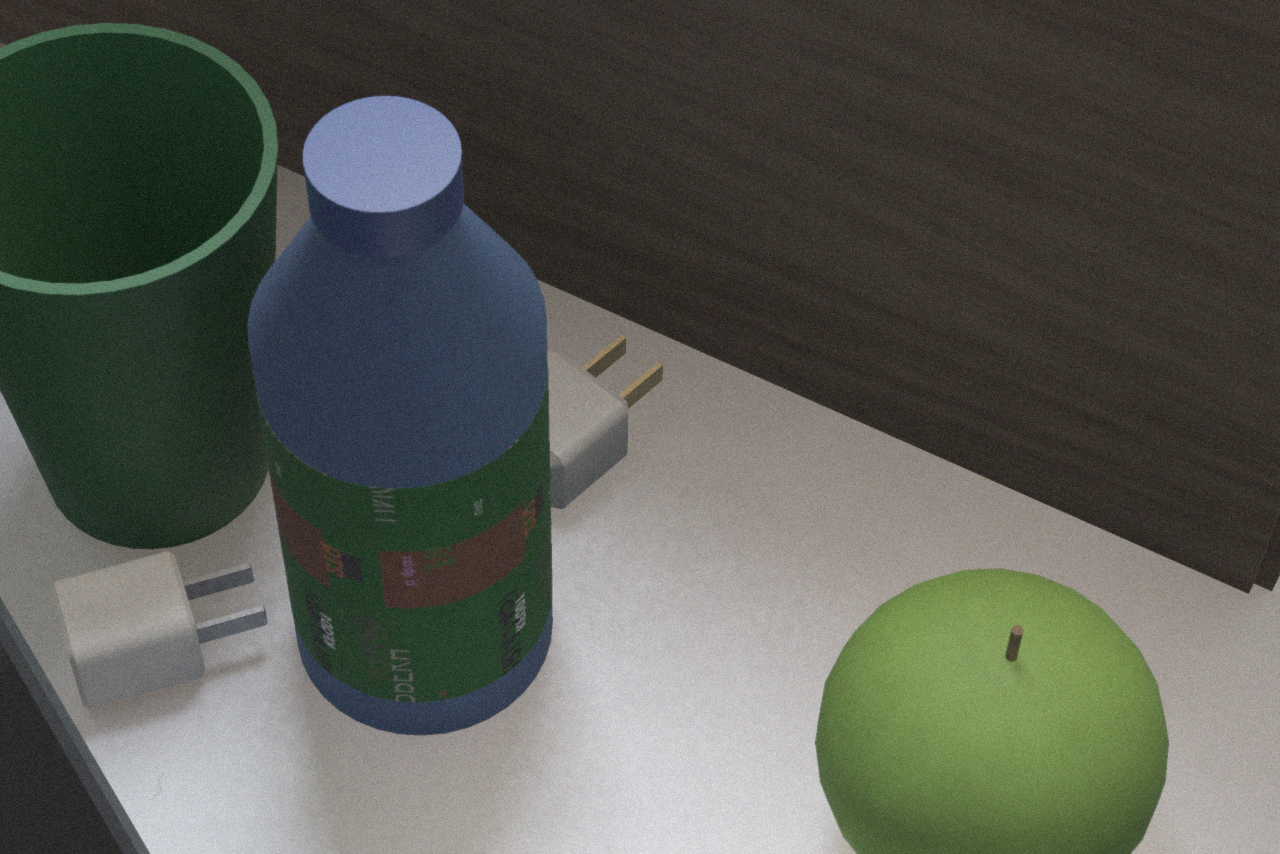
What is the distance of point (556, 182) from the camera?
662 mm

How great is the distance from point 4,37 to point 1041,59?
0.330 meters

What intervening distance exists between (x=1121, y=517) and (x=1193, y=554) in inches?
0.76

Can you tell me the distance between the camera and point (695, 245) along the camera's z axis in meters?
0.651

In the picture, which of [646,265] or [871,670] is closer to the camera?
[871,670]

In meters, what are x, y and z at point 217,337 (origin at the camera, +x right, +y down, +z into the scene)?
(-0.093, -0.020, 0.581)

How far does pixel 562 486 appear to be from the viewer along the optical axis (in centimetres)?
64.1

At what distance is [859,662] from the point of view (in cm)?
55.9

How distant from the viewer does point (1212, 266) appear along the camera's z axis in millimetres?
565

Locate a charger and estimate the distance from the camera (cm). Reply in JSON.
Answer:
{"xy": [142, 625], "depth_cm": 60.0}

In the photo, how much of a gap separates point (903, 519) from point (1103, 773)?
0.124 meters

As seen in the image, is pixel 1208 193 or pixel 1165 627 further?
pixel 1165 627

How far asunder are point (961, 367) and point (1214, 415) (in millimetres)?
64

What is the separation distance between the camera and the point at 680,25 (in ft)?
1.955

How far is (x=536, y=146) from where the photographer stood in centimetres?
65.5

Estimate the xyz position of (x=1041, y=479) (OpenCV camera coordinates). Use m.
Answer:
(0.099, 0.013, 0.648)

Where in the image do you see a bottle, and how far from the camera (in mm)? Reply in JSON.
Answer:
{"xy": [406, 430], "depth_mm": 520}

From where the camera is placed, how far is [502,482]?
1.795 feet

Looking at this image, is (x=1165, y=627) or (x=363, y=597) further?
(x=1165, y=627)
